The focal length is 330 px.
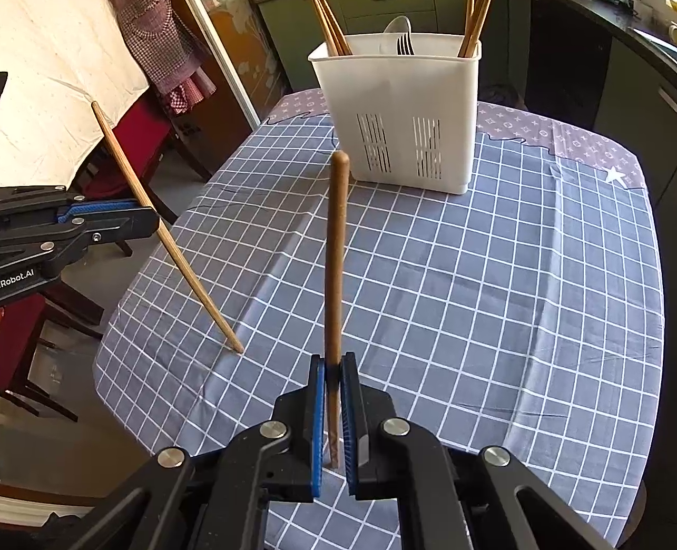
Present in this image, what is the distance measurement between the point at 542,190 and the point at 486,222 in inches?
3.43

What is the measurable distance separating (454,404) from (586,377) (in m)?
0.119

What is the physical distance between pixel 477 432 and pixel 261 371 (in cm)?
18.5

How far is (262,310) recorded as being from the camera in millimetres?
300

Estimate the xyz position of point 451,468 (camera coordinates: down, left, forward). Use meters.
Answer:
(0.046, -0.027, 0.064)

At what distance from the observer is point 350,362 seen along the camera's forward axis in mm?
112

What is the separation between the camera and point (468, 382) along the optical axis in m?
0.225

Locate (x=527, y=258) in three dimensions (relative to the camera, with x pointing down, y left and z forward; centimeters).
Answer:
(-1.6, -17.4, 26.3)

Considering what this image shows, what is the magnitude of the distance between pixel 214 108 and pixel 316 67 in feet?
4.098

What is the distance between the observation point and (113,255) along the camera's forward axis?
1565 millimetres

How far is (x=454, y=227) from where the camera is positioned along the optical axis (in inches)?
11.78

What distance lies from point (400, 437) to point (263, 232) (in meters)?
0.310

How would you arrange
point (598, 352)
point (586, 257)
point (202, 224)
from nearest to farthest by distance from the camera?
point (598, 352), point (586, 257), point (202, 224)

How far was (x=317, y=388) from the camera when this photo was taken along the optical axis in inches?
3.86

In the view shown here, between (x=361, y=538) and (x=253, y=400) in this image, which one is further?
(x=253, y=400)

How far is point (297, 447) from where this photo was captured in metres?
0.074

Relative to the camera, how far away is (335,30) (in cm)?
24.5

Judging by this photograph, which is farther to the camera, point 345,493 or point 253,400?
point 253,400

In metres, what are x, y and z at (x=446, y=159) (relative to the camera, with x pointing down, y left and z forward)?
(-0.109, -0.101, 0.280)

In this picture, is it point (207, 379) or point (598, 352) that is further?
point (207, 379)

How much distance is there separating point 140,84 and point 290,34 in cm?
85.1

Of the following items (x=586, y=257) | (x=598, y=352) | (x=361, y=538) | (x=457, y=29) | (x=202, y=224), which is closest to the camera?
(x=361, y=538)

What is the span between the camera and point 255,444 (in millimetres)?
70
